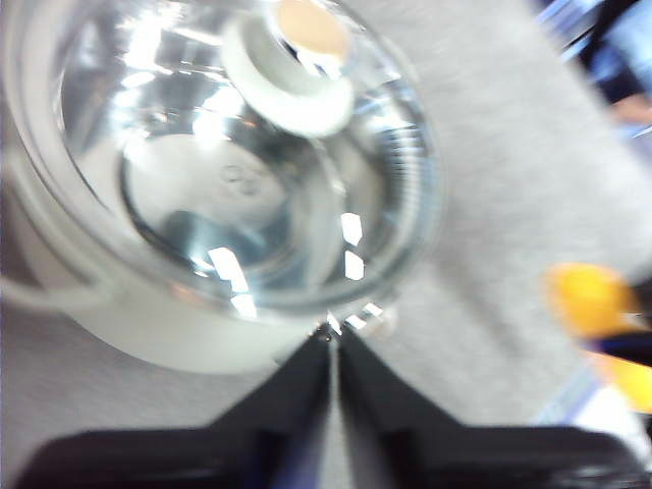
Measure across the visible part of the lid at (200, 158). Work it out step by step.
Actual size ~ 22.2 cm
Opposite edges: (34, 158), (432, 158)
Size in the image = 432 - 34 = 398 px
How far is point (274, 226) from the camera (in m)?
0.370
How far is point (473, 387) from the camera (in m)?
0.429
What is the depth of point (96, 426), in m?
0.278
